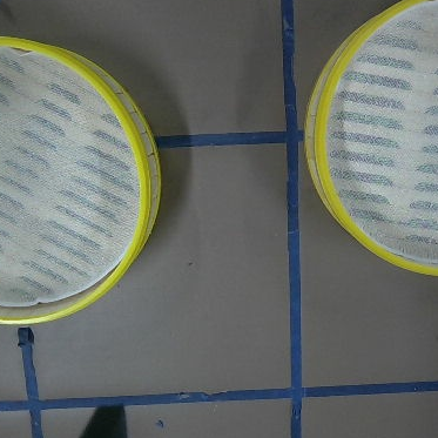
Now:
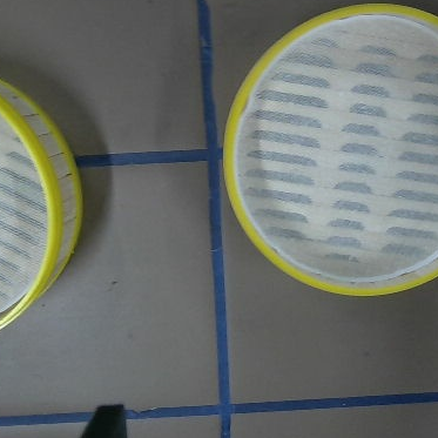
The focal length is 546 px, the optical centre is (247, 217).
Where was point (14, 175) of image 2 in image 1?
[100, 153]
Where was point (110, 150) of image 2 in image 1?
[191, 131]
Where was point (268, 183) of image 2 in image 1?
[351, 164]
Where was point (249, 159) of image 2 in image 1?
[333, 140]
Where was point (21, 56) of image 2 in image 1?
[106, 36]
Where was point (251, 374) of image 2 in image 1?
[323, 357]
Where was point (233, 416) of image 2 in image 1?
[304, 399]
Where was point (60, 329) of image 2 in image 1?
[134, 310]
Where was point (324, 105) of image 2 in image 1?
[408, 87]
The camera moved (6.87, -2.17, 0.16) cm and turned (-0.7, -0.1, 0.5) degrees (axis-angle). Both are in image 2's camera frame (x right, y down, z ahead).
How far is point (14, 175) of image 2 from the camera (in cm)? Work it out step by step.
In image 1: (100, 153)
Lens distortion: small
Corrected for the turn = (100, 153) rotated by (0.7, 0.1, -0.5) degrees = (100, 148)
Shift in x = 100 - 14 = 86 px
Pixels from centre = 100 - 247 = -147 px
Depth = (focal length * move right - pixels from centre * move ahead) / shift = (546 * 6.87 - (-147) * 0.16) / 86 = (3751.02 - (-23.52)) / 86 = 3774.54 / 86 = 43.9 cm
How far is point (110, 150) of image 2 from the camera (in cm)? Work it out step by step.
In image 1: (191, 131)
Lens distortion: small
Corrected for the turn = (191, 131) rotated by (0.7, 0.1, -0.5) degrees = (191, 125)
Shift in x = 191 - 110 = 81 px
Pixels from centre = 191 - 247 = -56 px
Depth = (focal length * move right - pixels from centre * move ahead) / shift = (546 * 6.87 - (-56) * 0.16) / 81 = (3751.02 - (-8.96)) / 81 = 3759.98 / 81 = 46.4 cm
